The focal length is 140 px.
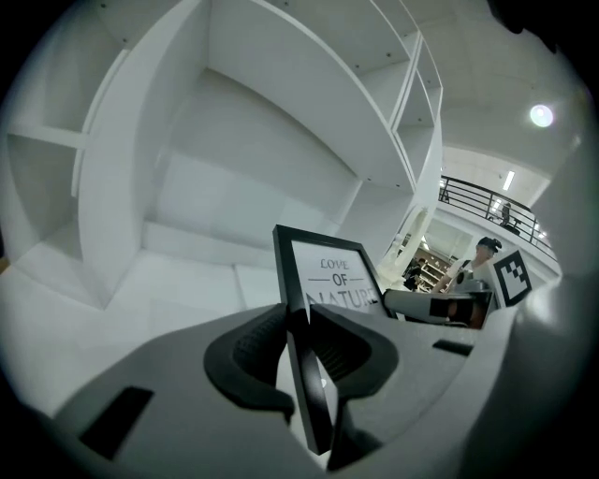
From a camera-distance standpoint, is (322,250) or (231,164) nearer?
(322,250)

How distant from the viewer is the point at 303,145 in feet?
1.37

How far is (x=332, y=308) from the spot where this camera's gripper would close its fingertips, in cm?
2.1

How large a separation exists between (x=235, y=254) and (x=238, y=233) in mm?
71

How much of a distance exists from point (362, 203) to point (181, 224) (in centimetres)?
66.9

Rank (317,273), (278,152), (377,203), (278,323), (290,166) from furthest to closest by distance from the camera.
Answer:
(377,203)
(290,166)
(278,152)
(317,273)
(278,323)

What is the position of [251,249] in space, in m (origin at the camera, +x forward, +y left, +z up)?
(0.461, 0.162, -0.038)

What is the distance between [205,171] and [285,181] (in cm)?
24.5

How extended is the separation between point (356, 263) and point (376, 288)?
0.04 m

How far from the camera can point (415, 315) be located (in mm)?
112

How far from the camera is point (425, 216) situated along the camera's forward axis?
117.1 centimetres

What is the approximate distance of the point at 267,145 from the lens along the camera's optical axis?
1.208ft

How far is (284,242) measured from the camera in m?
0.14

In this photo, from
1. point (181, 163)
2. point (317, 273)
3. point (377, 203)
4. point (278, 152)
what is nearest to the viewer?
point (317, 273)

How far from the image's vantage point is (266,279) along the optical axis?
445 millimetres

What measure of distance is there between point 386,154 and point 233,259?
21.68 inches

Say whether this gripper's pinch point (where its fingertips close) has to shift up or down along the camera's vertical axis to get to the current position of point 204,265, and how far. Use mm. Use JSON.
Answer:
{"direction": "down", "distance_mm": 28}

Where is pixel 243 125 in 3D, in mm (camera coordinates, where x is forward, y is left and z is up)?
(312, 152, 308)

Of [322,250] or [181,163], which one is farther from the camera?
[181,163]

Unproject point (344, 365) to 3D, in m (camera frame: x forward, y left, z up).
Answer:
(0.064, -0.027, -0.075)

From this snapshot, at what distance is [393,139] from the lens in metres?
0.25

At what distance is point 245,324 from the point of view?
2.84 inches

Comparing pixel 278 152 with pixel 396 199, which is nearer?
pixel 278 152

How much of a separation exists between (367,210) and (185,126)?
0.67m

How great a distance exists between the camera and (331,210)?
59.9cm

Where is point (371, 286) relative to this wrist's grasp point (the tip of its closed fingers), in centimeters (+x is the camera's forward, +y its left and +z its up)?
(5.0, -8.1, -0.7)

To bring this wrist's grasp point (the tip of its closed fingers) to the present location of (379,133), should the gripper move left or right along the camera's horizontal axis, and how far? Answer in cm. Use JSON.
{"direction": "right", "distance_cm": 17.2}
